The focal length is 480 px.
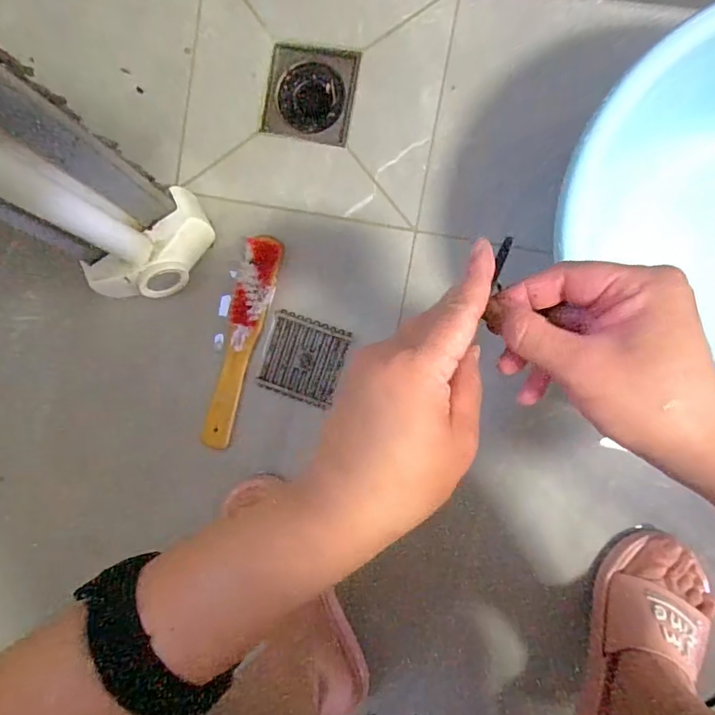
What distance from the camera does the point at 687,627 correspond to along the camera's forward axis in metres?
0.46

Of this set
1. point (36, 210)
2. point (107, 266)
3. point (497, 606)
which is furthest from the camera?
point (497, 606)

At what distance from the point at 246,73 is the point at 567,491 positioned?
0.57m

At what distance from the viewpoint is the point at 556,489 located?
1.703 feet

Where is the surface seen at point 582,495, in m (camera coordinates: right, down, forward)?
(0.245, 0.150, 0.518)

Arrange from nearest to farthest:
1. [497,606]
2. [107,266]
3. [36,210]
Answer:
[36,210] < [107,266] < [497,606]

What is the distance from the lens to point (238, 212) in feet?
1.71

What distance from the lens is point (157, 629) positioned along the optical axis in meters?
0.19

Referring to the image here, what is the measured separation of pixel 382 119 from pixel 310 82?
9.1 centimetres

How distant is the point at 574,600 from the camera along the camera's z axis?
0.51m

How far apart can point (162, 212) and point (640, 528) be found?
22.71 inches

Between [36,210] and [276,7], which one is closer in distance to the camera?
[36,210]

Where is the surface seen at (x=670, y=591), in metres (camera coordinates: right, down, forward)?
(0.309, 0.231, 0.471)

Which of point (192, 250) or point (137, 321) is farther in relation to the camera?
point (137, 321)

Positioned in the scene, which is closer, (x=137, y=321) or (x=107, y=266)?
(x=107, y=266)

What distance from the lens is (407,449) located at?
0.20 metres

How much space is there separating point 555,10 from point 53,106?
1.545 feet

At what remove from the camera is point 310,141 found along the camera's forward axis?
519mm

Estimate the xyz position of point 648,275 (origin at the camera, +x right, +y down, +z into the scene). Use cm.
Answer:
(13.0, -3.6, 21.2)

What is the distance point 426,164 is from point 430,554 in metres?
0.44

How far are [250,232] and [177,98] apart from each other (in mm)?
167

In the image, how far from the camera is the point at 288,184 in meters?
0.52

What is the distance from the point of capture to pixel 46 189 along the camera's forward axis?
0.37 meters
